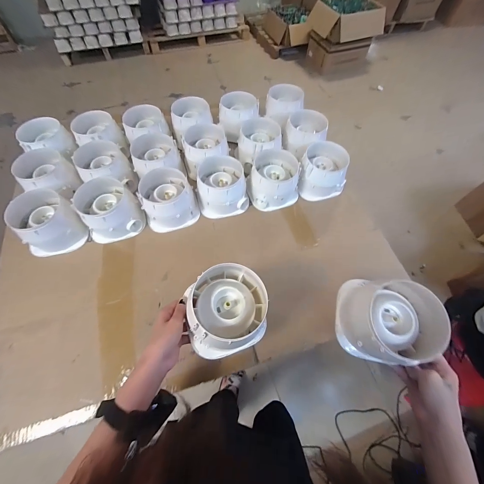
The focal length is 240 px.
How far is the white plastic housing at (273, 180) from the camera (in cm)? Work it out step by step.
Opposite edges: (273, 149), (273, 210)
True size: about 16.7 cm
Size in the image = 210 - 149 = 61 px
Depth = focal length * true size / size in the image = 240 * 16.7 / 61 = 65.7 cm
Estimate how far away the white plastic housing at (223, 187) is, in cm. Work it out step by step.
Opposite edges: (220, 155), (220, 218)
True size: about 16.8 cm
Size in the image = 218 - 155 = 63 px
Depth = focal length * true size / size in the image = 240 * 16.8 / 63 = 64.0 cm
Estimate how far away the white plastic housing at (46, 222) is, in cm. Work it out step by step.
Opposite edges: (21, 193), (73, 251)
True size: about 18.5 cm
Size in the image = sqrt((73 - 21)^2 + (251 - 193)^2) = 78 px
Depth = focal length * true size / size in the image = 240 * 18.5 / 78 = 56.9 cm
